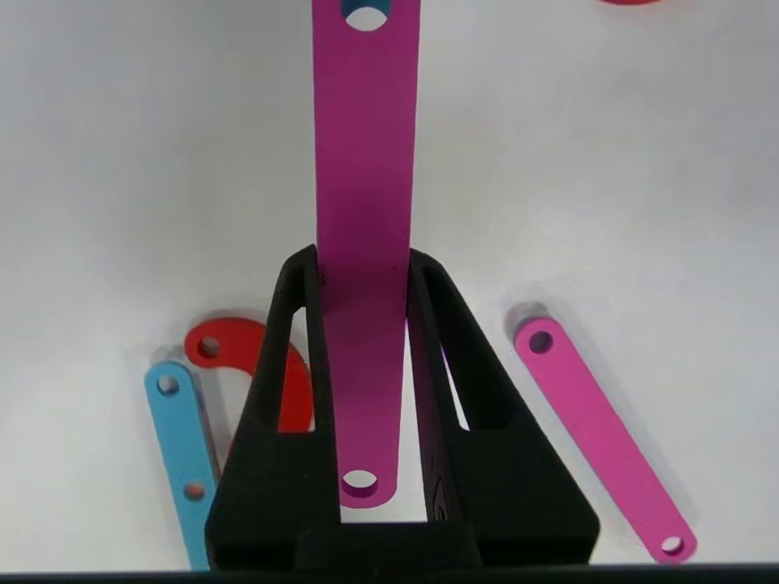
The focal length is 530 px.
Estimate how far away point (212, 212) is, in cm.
21.1
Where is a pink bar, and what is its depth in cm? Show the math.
Location: (570, 388)
Edges: (583, 455), (625, 428)
Size in pixels = √((625 - 583)² + (455 - 428)²) = 50 px
Physical size ≈ 2.0 cm
Depth = focal length × physical size / size in pixels = 530 × 2.0 / 50 = 21.2 cm
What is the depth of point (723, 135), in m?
0.196
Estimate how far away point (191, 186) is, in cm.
21.0
